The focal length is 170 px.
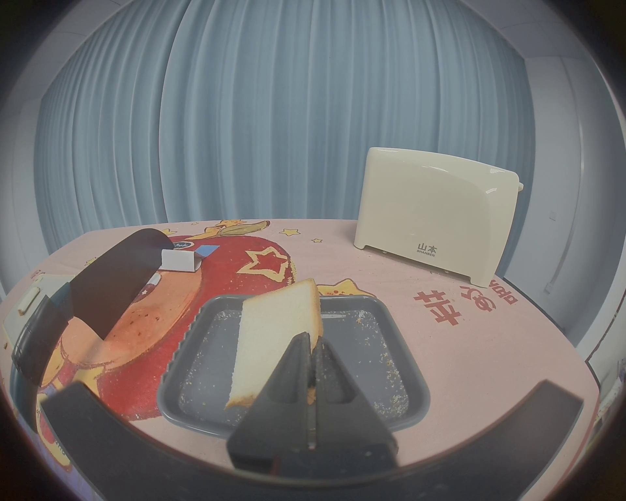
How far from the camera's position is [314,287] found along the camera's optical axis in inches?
4.49

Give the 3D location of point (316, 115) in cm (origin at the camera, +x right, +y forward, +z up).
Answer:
(1.7, 69.9, 66.4)

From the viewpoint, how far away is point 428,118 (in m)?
0.723

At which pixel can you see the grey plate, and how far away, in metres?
(391, 371), 0.086 metres

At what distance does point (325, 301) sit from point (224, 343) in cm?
8.6

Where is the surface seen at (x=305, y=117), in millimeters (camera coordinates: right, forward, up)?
(-37, 697, 647)

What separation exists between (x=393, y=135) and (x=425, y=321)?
1.008 metres

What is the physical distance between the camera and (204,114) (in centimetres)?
63.7

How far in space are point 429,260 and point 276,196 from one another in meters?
0.797

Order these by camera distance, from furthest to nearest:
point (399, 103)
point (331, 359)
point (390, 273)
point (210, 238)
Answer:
point (399, 103) > point (210, 238) > point (390, 273) > point (331, 359)

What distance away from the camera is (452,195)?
6.62 inches

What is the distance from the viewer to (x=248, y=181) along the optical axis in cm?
81.2

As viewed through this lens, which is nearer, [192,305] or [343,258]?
[192,305]

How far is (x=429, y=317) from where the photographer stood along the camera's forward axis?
13.7 cm

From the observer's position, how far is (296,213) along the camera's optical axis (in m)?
0.910

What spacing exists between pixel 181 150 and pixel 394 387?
117.1 cm

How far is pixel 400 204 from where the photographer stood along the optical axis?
0.212m

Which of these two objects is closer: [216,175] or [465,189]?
[465,189]
